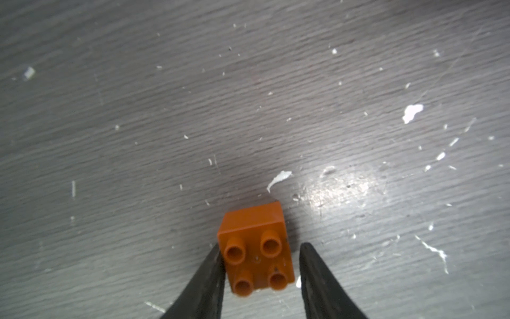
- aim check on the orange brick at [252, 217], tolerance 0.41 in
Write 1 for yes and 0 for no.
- 0
